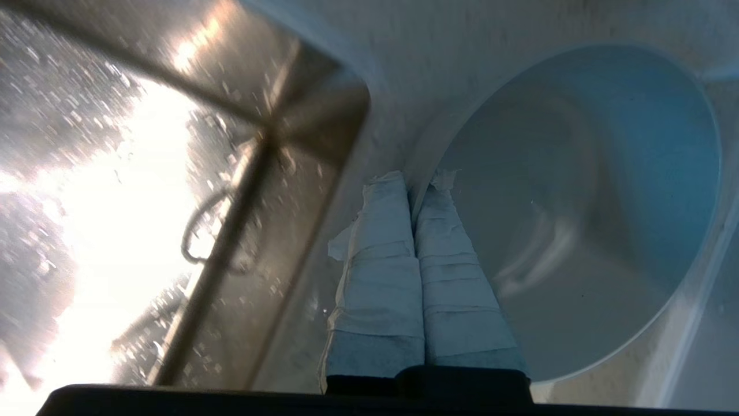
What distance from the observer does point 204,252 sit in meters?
0.332

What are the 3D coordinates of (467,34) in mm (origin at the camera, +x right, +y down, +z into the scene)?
(46, -84, 176)

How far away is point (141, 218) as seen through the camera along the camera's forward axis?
31.1 centimetres

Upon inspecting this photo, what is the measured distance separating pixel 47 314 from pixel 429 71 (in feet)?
1.134

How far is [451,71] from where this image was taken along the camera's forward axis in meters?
0.177

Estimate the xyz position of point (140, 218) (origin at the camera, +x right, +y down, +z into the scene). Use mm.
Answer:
(-192, 6, 311)

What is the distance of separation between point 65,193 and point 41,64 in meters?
0.098

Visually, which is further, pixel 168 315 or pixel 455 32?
pixel 168 315

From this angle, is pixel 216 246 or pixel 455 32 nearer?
pixel 455 32

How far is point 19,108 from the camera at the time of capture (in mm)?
277

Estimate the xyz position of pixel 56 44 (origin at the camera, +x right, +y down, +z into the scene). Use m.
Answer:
(-0.239, -0.128, 0.283)

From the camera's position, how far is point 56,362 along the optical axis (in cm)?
30.5

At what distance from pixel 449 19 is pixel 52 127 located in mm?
303

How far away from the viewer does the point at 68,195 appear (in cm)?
29.2

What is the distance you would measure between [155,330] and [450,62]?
1.063ft

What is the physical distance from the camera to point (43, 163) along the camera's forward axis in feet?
0.931

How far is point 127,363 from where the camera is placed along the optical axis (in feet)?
1.062

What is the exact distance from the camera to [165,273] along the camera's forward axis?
324 mm

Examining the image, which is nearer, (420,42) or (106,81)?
(420,42)

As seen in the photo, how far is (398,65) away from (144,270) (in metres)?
0.279

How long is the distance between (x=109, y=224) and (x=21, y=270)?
6.8 centimetres
